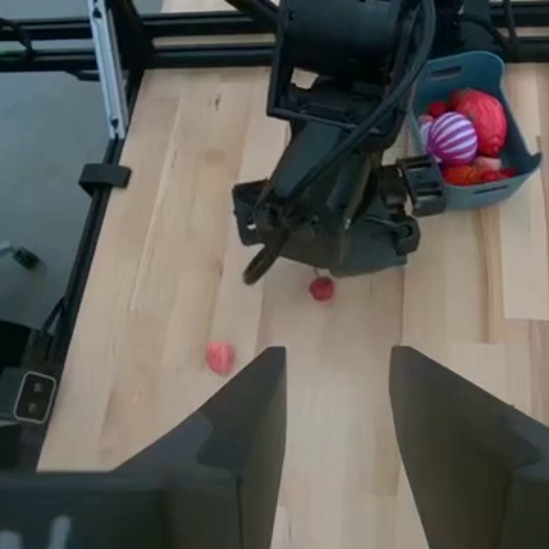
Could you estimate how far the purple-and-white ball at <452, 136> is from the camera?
Approximately 477 mm

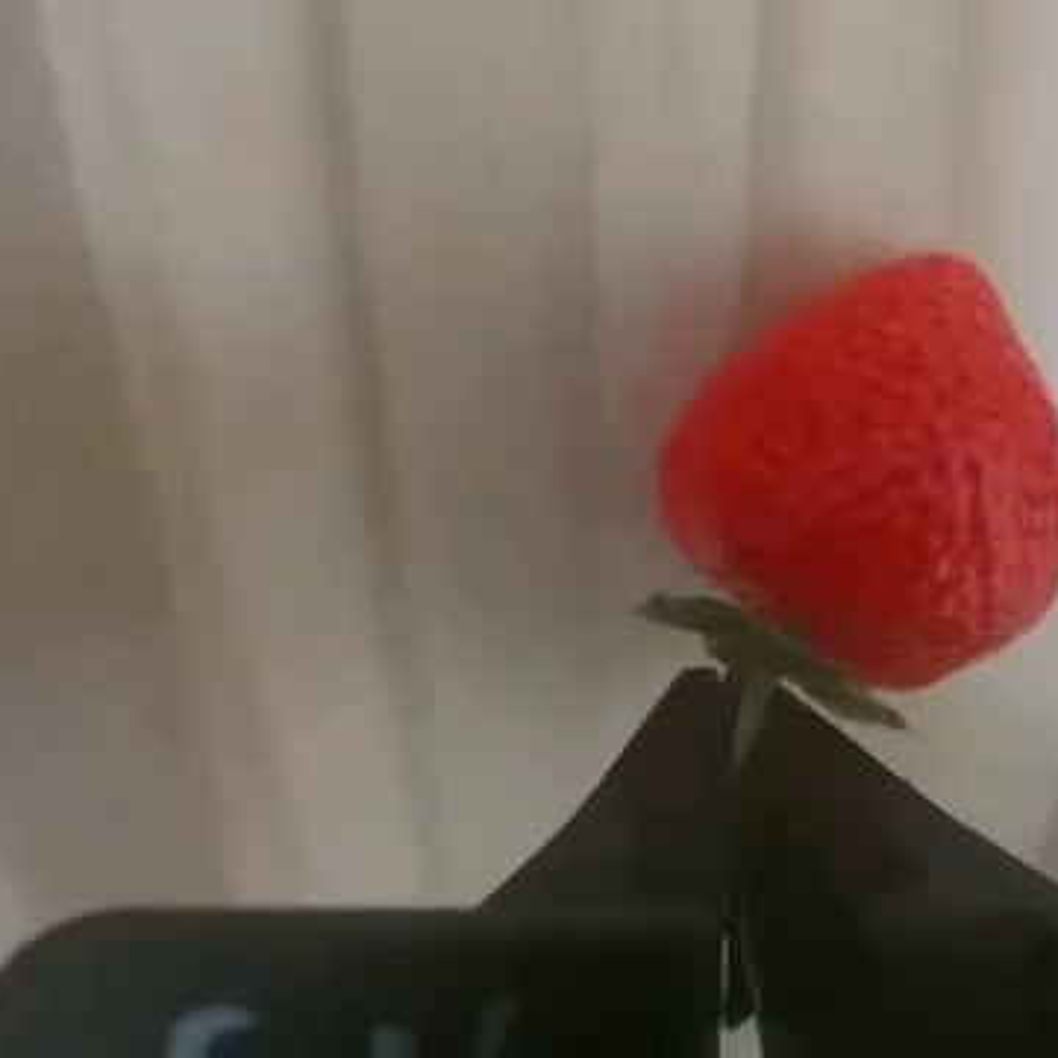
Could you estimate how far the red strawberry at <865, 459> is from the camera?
Approximately 87 mm

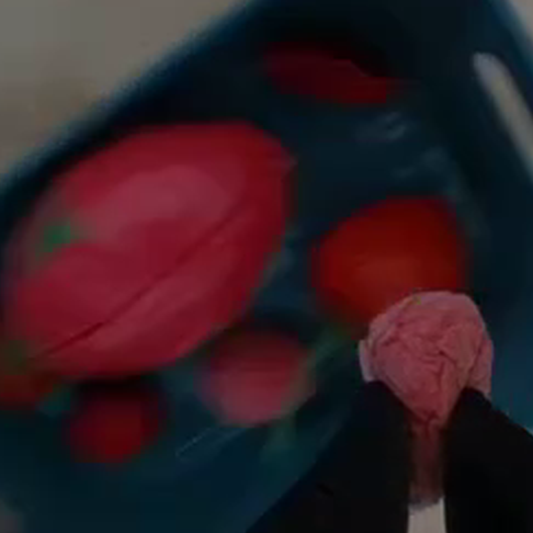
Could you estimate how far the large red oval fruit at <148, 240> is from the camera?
Approximately 144 mm

